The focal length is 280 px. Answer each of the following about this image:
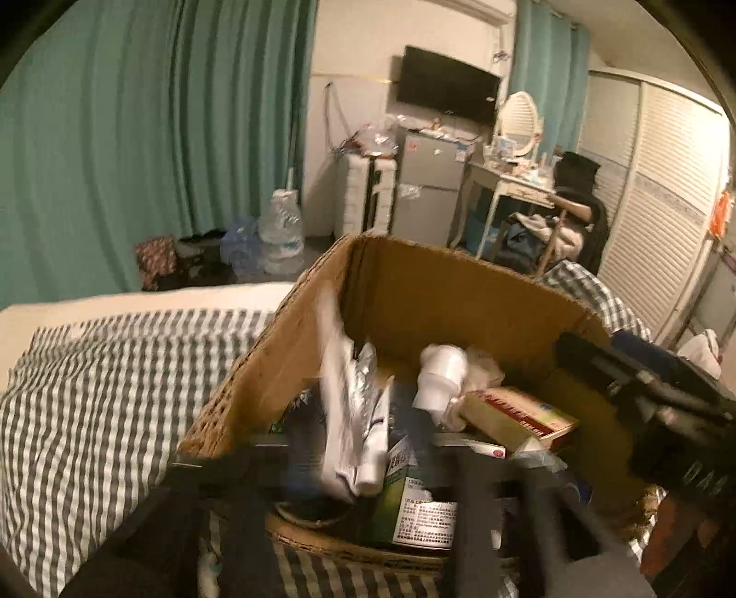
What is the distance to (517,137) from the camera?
4.995ft

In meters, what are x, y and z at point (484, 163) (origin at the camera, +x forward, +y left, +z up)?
(1.536, -0.837, 0.997)

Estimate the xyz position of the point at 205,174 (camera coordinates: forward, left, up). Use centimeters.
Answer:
(156.1, 103.2, 95.8)

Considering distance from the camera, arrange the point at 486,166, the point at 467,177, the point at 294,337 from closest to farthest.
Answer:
the point at 294,337 < the point at 486,166 < the point at 467,177

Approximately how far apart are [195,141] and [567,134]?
9.290 feet

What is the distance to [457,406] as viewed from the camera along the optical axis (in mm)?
242

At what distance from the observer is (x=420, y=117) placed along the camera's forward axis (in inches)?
58.48

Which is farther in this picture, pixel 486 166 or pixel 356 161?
pixel 486 166

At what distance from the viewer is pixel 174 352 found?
11.32 inches

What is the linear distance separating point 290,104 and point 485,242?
1.55 meters

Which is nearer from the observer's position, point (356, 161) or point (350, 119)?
point (356, 161)

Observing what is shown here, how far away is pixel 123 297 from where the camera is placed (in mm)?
343

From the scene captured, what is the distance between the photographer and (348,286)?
0.807 feet

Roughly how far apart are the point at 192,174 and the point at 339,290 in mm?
1897

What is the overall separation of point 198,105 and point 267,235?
3.645ft

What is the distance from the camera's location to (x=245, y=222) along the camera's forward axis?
1495mm

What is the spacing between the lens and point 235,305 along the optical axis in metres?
0.36

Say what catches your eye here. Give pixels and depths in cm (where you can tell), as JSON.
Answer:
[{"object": "cardboard box", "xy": [460, 295], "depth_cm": 23.1}, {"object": "white packet", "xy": [343, 414]}]
